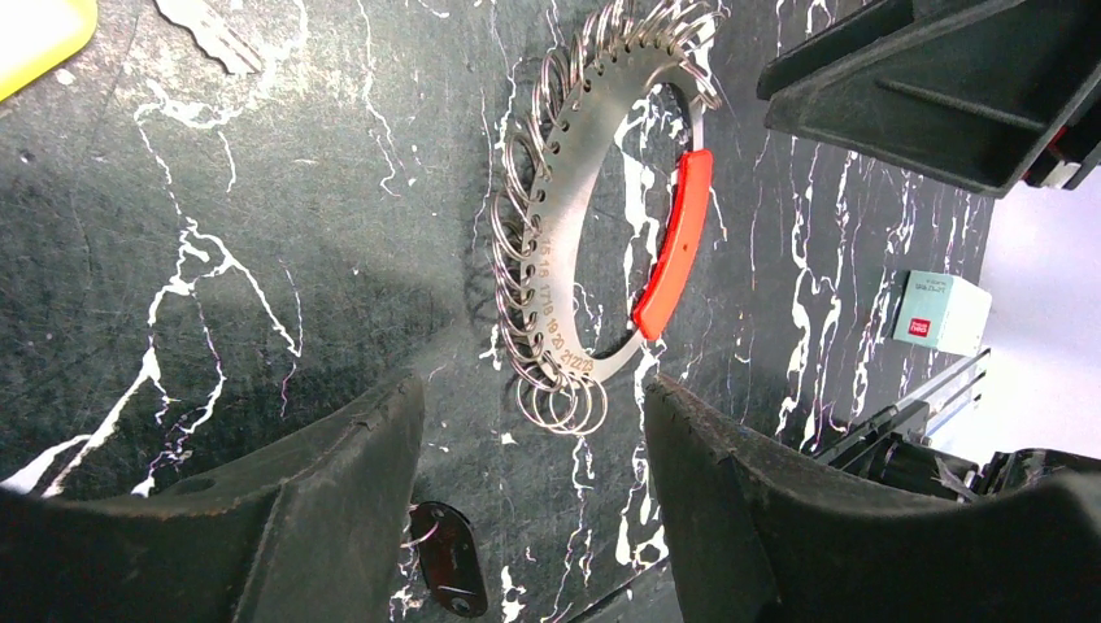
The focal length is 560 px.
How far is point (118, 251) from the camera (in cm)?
11.8
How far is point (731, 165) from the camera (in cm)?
25.3
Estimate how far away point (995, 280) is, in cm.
60.9
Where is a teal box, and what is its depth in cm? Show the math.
Position in the image: (940, 313)
Edge pixels: (933, 348), (951, 275)
Span in pixels = √((951 − 933)² + (348 − 275)²) = 75 px
True span ≈ 5.6 cm
Depth = focal length × true span ÷ span in pixels = 560 × 5.6 ÷ 75 = 41.8 cm
